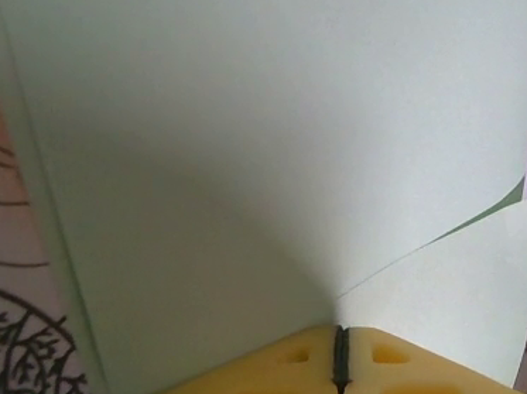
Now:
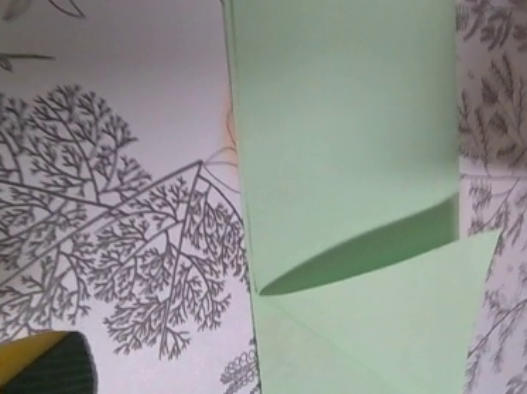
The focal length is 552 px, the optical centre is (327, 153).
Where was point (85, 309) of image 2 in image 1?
out of view
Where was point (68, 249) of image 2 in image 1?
out of view
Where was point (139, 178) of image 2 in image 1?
out of view
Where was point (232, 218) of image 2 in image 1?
[25, 327]
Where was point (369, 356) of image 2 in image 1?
out of view
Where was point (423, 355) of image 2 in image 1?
hidden
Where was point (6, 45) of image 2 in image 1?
out of view
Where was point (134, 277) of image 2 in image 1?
out of view
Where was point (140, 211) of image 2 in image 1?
out of view
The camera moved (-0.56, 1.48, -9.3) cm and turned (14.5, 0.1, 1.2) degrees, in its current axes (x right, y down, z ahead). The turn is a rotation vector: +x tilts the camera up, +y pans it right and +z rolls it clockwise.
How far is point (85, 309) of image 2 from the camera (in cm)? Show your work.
Same point in image 1: out of view, so can't triangulate
Depth by eye: about 11.7 cm
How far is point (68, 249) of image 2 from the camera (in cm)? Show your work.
Same point in image 1: out of view, so can't triangulate
Depth by eye: about 11.3 cm
